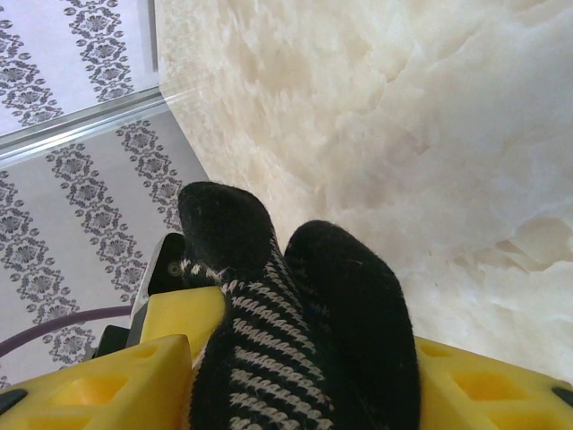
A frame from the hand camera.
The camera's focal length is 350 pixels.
Kindly provide the distance between the folded sock at pixel (x=331, y=296) and point (x=363, y=234). In cm, please.
Looks like 21.8 cm.

How much distance separates the camera from the folded sock at pixel (x=331, y=296), in cm?
About 9.0 cm from the camera.

Q: distance between point (x=450, y=130) and point (x=196, y=132), in cm?
It comes to 48.1 cm.

Of point (x=196, y=132) and point (x=269, y=298), is the latter farther from the camera?
No

What's the depth to point (x=363, y=234), in cm?
It's about 30.1 cm away.

Which is further into the scene, point (x=29, y=239) or point (x=455, y=47)?
Point (x=29, y=239) lies farther out.

Quick one: depth of point (x=450, y=130), in cm?
18.4 cm.

